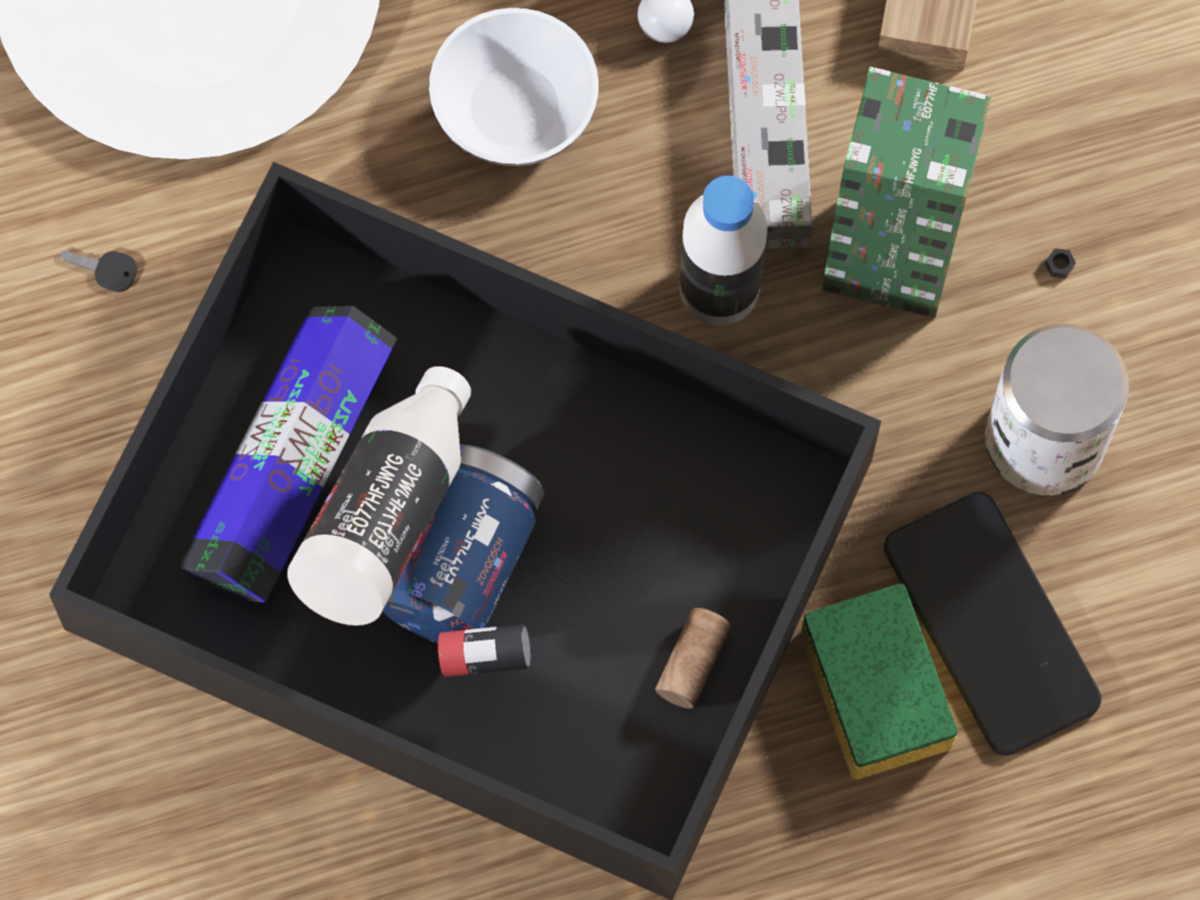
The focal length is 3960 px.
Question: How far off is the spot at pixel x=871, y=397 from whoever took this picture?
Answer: ~8.0 feet.

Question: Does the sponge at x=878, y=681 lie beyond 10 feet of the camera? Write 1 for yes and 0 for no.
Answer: 0

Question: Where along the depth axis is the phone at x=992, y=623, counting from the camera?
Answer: ~7.8 feet.

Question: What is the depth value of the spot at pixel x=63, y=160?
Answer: ~8.1 feet.

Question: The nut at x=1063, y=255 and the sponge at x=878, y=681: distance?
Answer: ~1.0 feet.

